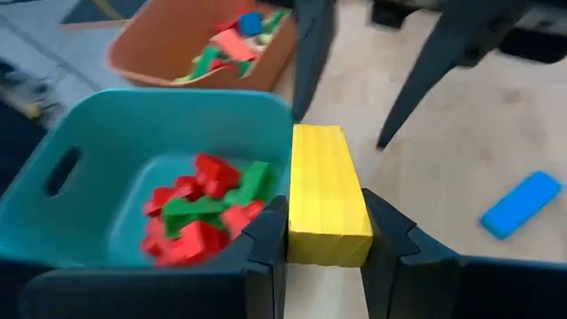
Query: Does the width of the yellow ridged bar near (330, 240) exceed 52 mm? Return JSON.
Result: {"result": false}
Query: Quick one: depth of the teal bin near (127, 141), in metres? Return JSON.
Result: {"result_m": 0.367}
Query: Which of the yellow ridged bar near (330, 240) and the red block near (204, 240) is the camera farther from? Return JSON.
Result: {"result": "red block"}
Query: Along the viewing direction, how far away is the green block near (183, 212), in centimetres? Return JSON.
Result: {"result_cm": 29.4}
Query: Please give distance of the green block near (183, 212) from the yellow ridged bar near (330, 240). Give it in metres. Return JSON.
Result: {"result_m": 0.250}
